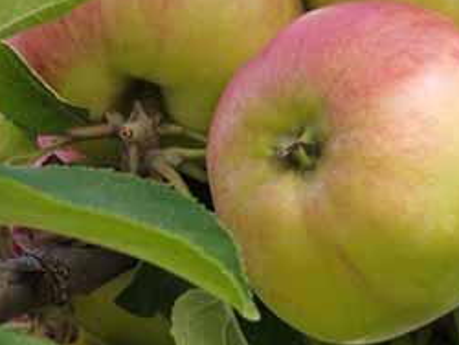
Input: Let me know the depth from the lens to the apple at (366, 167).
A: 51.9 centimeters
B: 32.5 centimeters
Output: A
